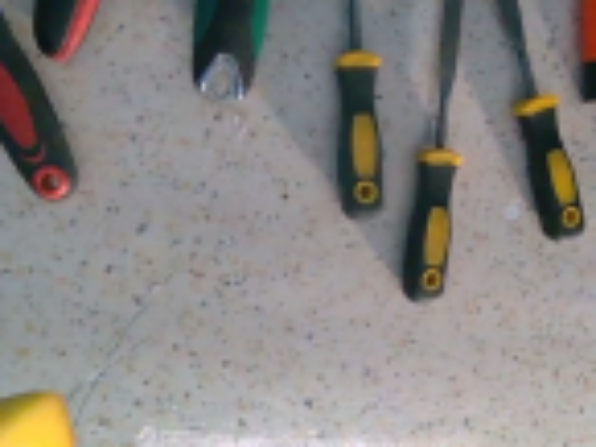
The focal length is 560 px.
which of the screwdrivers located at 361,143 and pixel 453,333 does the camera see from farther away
pixel 453,333

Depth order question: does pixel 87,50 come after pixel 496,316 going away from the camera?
no

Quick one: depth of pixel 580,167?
about 9.1 inches

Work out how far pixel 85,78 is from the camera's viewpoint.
about 7.7 inches

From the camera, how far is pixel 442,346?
about 9.2 inches

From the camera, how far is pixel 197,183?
about 8.2 inches

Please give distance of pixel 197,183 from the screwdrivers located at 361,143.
about 2.4 inches

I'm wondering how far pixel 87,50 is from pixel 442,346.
about 7.0 inches

